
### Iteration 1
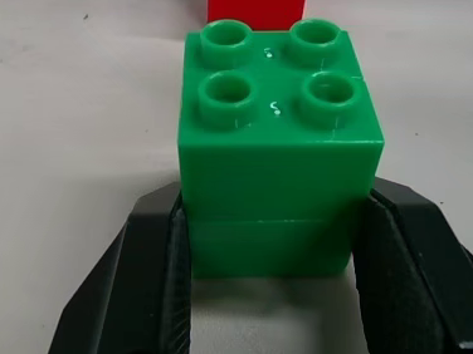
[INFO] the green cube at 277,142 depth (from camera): 8cm
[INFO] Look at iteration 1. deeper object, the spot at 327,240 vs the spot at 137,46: the spot at 137,46
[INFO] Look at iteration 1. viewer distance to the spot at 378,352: 9cm

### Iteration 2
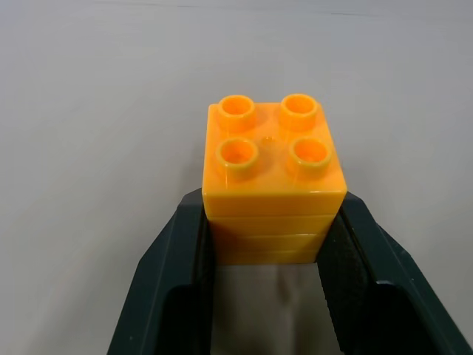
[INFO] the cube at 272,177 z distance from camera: 7cm
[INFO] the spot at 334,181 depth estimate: 7cm
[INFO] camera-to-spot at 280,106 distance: 8cm
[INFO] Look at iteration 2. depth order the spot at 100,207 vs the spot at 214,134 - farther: the spot at 100,207
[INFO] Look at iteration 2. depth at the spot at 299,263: 9cm
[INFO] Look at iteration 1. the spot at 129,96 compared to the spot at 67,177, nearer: the spot at 67,177
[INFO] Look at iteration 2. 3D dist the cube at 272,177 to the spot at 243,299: 4cm
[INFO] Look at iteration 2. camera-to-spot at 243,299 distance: 8cm
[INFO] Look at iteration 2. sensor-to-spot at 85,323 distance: 8cm
